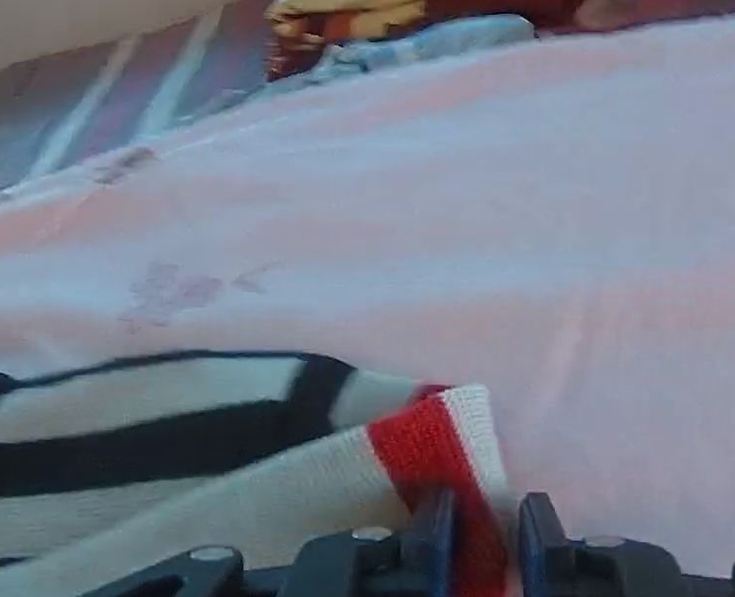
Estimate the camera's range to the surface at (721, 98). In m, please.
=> 0.263
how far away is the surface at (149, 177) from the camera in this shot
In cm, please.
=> 31.8
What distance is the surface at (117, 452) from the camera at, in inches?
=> 7.5
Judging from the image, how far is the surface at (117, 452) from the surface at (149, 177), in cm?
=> 16.2
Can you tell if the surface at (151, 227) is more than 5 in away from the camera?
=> yes
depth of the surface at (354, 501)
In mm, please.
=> 137
